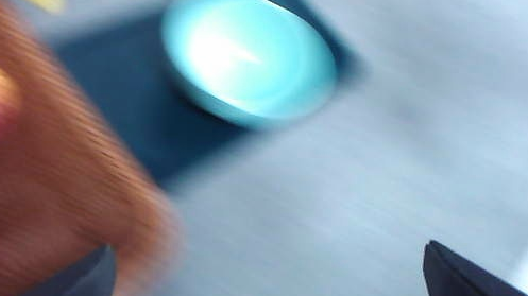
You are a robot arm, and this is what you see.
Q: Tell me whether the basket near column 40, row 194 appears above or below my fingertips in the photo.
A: above
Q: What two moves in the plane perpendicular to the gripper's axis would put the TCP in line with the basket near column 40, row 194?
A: left: 15.6cm, then down: 7.7cm
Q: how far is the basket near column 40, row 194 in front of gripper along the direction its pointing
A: around 18.8cm
